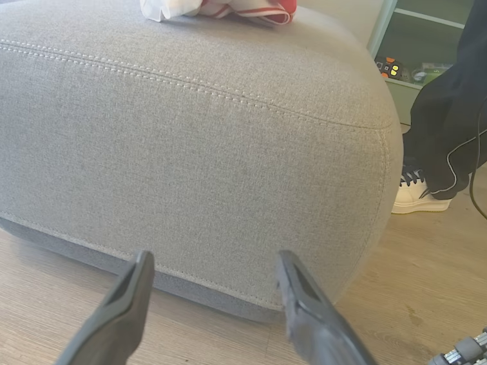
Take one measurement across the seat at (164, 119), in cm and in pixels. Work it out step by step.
Real size ≈ 32.3 cm
Edges: (159, 289), (168, 23)
Size in pixels = sqrt((168 - 159)^2 + (289 - 23)^2) = 266 px
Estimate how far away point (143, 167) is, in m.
0.315
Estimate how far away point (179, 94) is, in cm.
28.4
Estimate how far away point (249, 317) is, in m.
0.435
